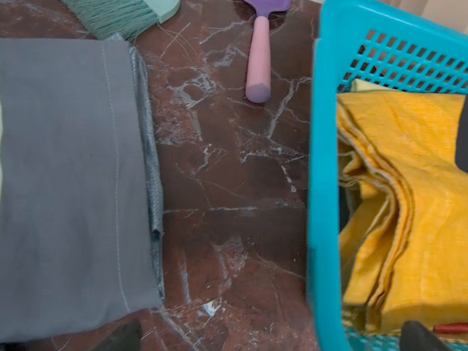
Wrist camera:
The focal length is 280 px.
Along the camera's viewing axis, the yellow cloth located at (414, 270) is 21.0 cm out.
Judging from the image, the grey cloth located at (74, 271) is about 20.5 cm long.
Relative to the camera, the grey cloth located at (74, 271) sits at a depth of 18.3 cm.
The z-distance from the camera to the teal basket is 25.0 cm.
